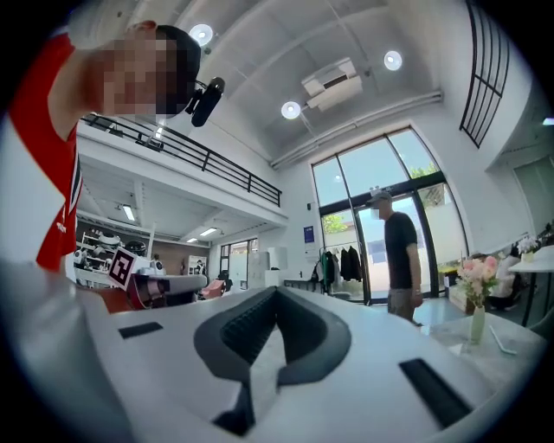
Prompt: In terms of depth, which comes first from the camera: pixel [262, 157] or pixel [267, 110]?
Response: Pixel [267, 110]

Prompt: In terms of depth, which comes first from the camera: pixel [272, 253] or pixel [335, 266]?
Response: Pixel [335, 266]

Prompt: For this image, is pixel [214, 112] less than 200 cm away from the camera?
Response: No

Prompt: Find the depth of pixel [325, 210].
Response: 364 cm

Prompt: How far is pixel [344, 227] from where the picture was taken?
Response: 324 cm

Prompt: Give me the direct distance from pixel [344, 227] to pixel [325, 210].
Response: 74 cm

